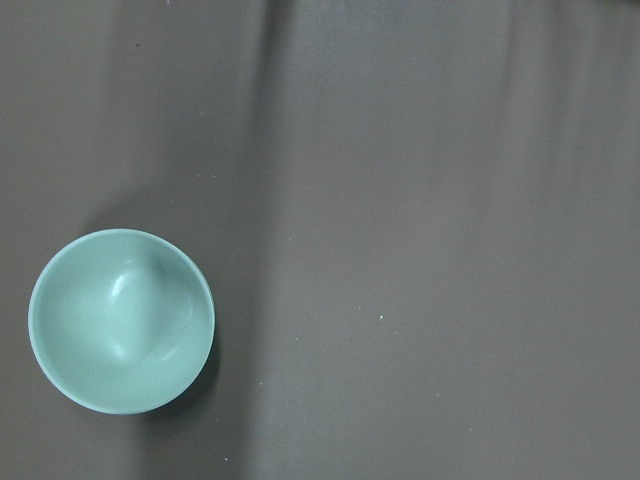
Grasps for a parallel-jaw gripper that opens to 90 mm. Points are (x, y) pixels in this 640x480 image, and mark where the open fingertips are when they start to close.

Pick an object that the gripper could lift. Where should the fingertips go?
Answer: [[154, 345], [182, 403]]

